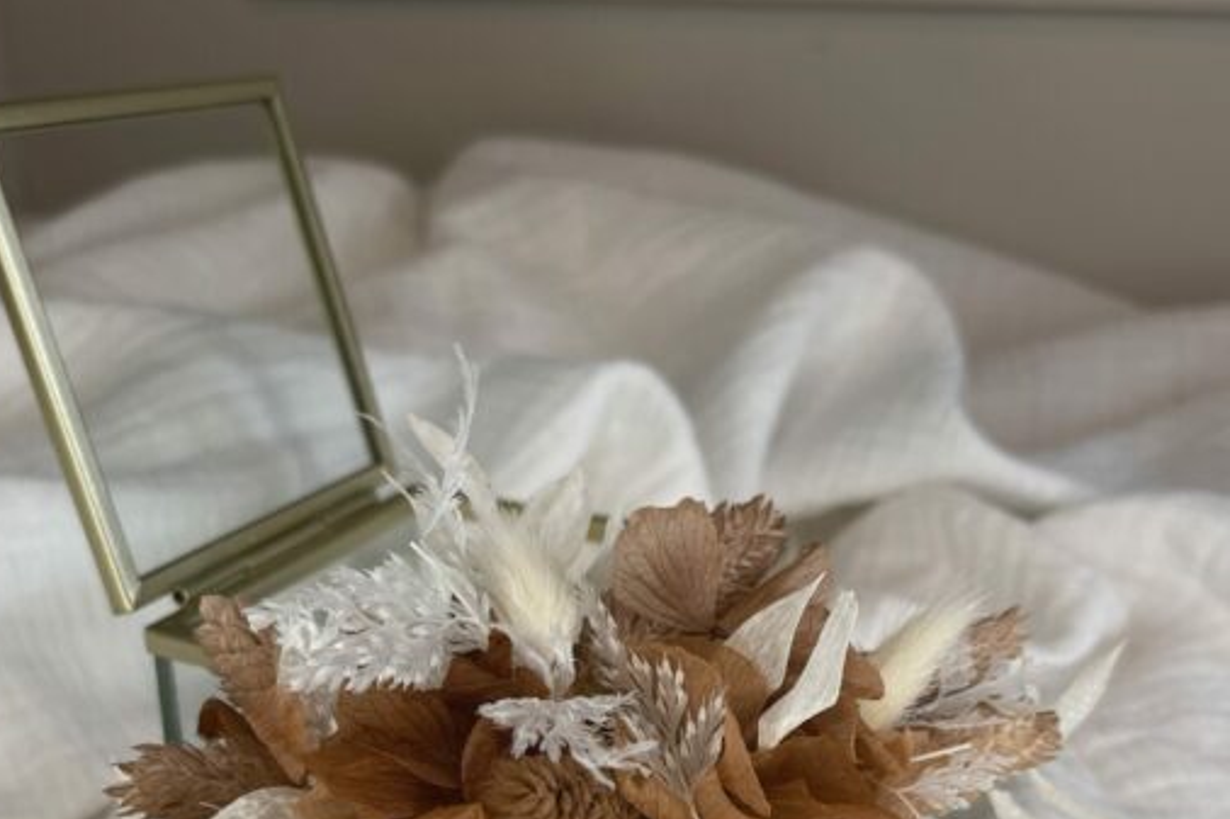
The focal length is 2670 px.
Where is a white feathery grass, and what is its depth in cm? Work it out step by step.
Pixel: (511, 548)
Edges: (426, 419), (570, 686)
Size in the image = √((570 − 426)² + (686 − 419)²) = 303 px
True size ≈ 3.9 cm
Distance = focal length × true size / size in the image = 2670 × 3.9 / 303 = 34.4 cm
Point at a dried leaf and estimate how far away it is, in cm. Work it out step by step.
Pixel: (195, 778)
Edges: (115, 798), (271, 757)
Size in the image = √((271 − 115)² + (798 − 757)²) = 161 px
True size ≈ 2.1 cm
Distance = focal length × true size / size in the image = 2670 × 2.1 / 161 = 34.8 cm
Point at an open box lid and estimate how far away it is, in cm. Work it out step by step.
Pixel: (183, 339)
Edges: (91, 95), (275, 586)
Size in the image = √((275 − 91)² + (586 − 95)²) = 524 px
True size ≈ 8.7 cm
Distance = focal length × true size / size in the image = 2670 × 8.7 / 524 = 44.3 cm
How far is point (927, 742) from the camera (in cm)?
35.6
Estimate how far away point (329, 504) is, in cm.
43.1
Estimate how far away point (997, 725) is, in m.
0.35
